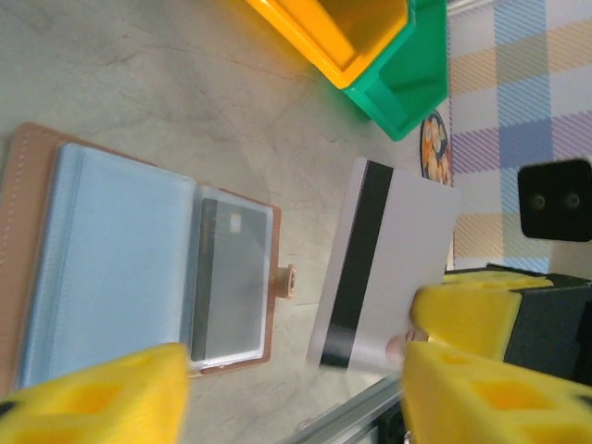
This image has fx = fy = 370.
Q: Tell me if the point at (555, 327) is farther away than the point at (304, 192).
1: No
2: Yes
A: 1
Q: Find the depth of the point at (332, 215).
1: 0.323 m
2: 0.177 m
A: 1
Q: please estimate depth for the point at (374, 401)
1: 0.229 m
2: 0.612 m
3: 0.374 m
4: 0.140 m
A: 3
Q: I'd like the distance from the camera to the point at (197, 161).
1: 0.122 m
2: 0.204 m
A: 2
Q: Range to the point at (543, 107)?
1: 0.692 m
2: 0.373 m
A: 1
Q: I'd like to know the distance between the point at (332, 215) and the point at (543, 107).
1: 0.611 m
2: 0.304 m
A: 1
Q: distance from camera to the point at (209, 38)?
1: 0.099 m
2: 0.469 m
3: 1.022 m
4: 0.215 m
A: 4
